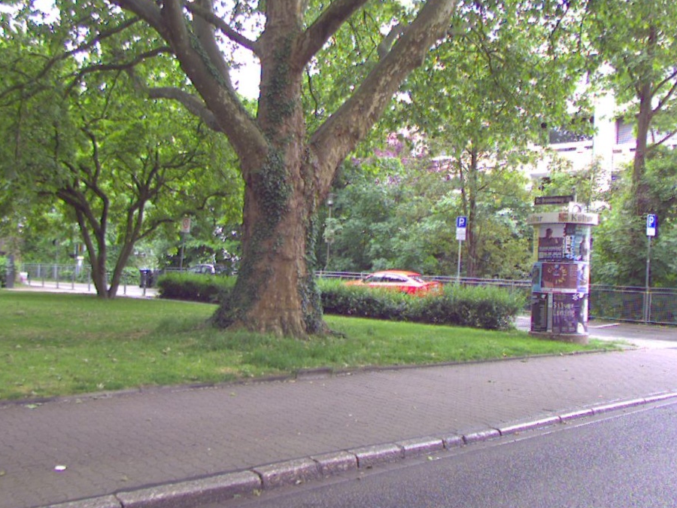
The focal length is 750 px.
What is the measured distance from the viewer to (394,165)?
40.5m

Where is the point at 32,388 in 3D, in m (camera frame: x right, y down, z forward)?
(-3.21, 1.36, 7.49)

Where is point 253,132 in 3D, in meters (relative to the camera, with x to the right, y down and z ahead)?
(-1.36, -1.84, 11.70)

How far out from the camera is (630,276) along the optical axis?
26950mm

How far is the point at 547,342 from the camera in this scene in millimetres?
15234

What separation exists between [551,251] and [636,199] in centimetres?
1164

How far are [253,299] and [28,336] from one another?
370 cm

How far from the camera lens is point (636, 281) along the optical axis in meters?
26.6

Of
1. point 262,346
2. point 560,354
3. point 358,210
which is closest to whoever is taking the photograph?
point 262,346

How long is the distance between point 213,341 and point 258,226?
2.19 m

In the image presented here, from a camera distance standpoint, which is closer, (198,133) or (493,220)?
(198,133)

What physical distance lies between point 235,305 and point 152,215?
1882 cm

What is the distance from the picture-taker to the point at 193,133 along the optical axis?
1002 inches

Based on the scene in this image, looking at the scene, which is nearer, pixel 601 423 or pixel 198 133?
pixel 601 423

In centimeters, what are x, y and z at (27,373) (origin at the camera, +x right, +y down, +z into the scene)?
(-349, 129, 801)

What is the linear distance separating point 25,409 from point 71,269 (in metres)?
44.0

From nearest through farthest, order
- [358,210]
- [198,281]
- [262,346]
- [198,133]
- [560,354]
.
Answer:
[262,346]
[560,354]
[198,133]
[198,281]
[358,210]

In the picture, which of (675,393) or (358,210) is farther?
(358,210)

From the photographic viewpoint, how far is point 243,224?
12577 mm

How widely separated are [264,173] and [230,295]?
2.01 meters

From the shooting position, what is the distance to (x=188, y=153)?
2584cm

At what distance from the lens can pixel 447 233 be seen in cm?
3484

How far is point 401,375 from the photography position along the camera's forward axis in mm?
10668
